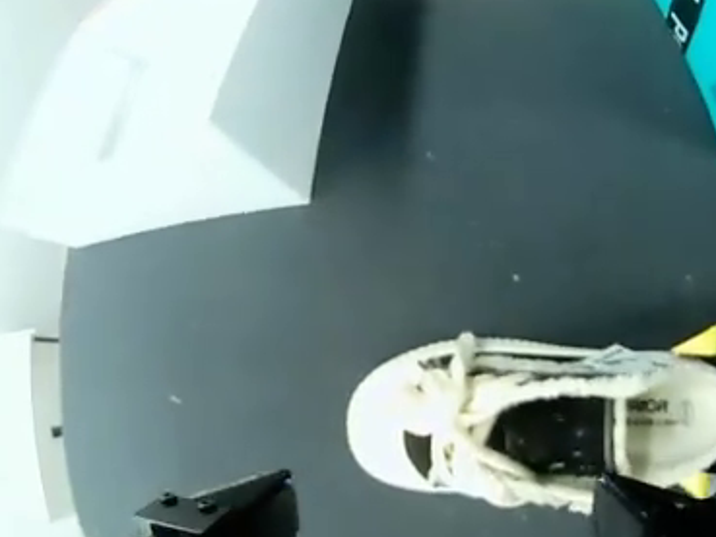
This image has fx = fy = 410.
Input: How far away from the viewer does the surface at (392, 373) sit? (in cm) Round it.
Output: 24 cm.
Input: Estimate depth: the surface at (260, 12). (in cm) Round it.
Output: 24 cm.
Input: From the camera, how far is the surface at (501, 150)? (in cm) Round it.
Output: 30 cm.
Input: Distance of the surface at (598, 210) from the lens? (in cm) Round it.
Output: 27 cm.
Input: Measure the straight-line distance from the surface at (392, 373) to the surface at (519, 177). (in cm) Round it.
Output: 18 cm.
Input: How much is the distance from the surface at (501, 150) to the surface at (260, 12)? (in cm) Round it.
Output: 21 cm.
